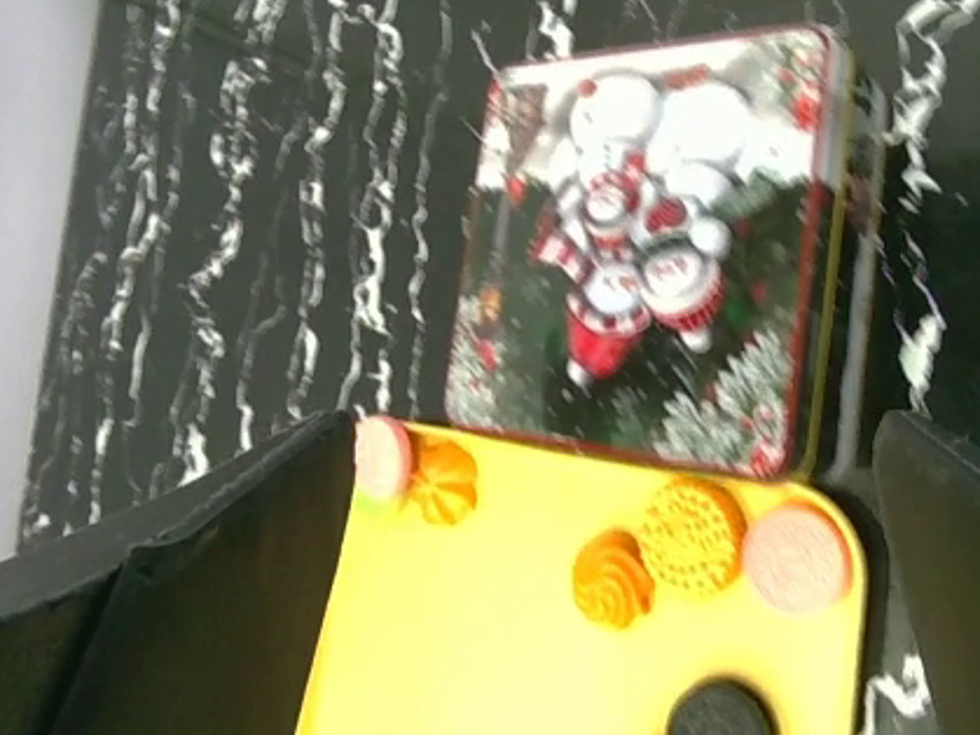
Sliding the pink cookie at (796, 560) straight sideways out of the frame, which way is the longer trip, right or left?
left
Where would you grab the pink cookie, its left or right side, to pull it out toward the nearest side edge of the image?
right
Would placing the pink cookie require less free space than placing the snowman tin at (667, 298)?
yes
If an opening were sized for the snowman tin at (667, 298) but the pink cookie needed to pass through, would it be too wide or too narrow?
too wide
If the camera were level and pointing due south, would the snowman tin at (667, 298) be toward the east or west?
west
